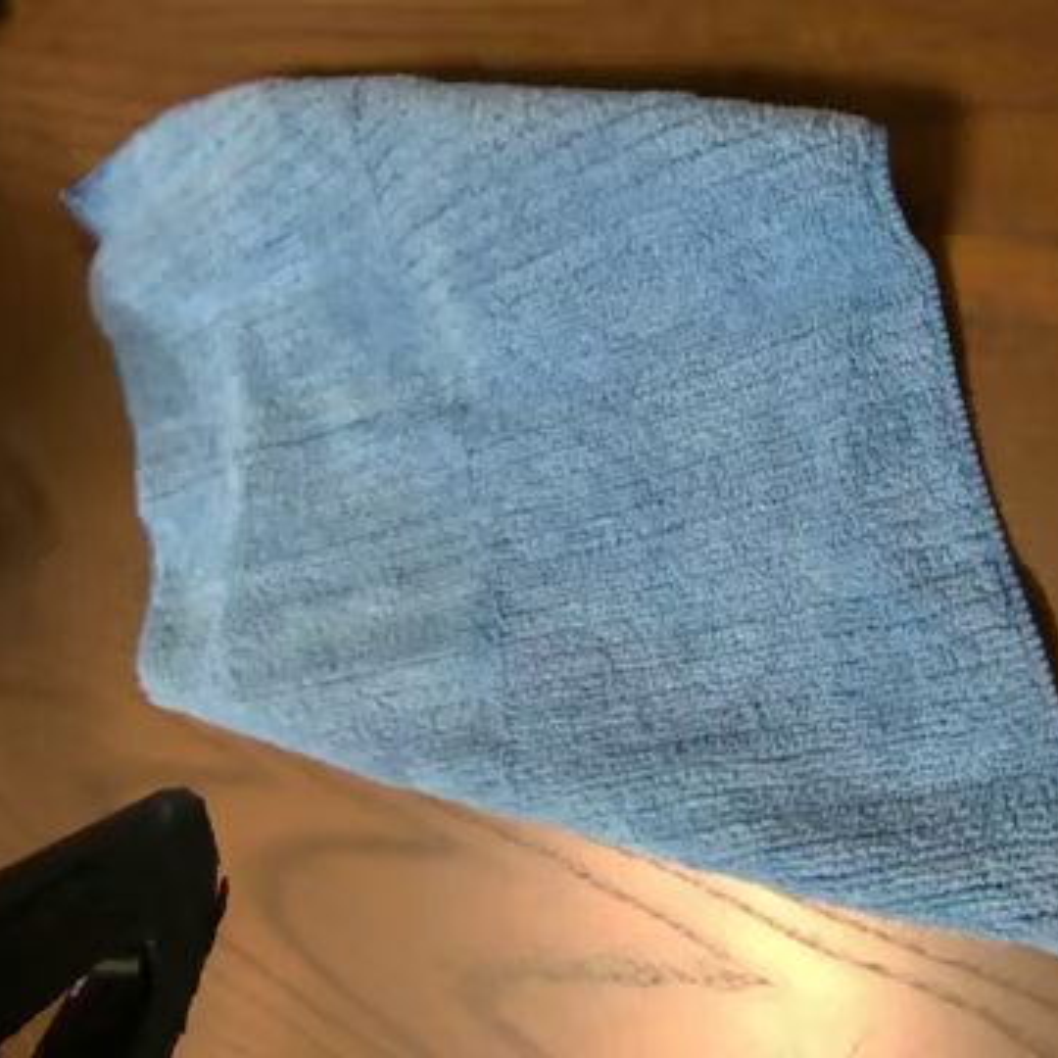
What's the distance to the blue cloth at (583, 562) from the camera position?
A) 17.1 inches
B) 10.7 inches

B) 10.7 inches

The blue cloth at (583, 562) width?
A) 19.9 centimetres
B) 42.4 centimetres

A) 19.9 centimetres

